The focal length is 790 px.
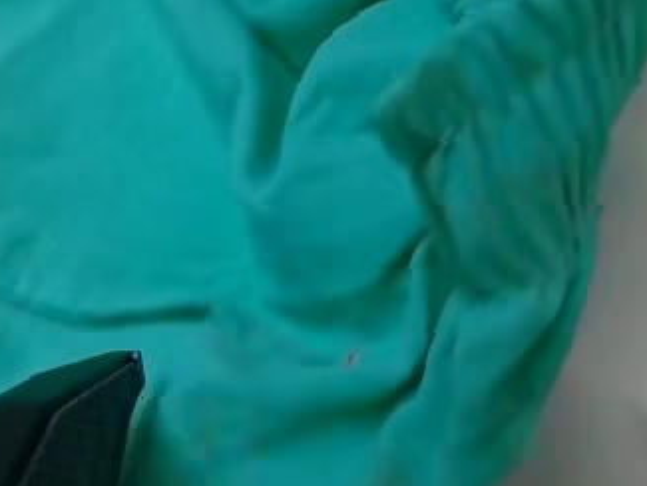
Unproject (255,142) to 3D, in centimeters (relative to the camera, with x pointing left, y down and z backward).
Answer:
(1.1, -1.6, -12.8)

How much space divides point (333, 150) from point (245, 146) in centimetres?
2.7

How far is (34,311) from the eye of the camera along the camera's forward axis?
12.3 cm

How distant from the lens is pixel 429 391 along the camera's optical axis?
82mm

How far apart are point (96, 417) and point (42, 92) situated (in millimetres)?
86

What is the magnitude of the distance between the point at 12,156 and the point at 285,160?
5.9 cm

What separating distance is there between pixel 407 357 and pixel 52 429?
0.04 m

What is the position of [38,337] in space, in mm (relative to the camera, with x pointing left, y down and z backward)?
(44, 15, -119)

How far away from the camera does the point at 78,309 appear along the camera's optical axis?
0.12 m

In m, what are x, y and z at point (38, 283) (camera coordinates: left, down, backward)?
(0.046, 0.007, -0.126)

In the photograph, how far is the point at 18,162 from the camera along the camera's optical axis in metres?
0.14

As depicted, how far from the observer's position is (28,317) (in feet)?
0.40

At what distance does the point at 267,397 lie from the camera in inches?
3.78

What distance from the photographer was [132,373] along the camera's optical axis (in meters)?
0.09

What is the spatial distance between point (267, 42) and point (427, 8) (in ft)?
0.12

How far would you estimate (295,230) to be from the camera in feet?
0.35

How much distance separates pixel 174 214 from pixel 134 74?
3.5cm

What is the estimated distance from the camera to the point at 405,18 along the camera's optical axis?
115 millimetres
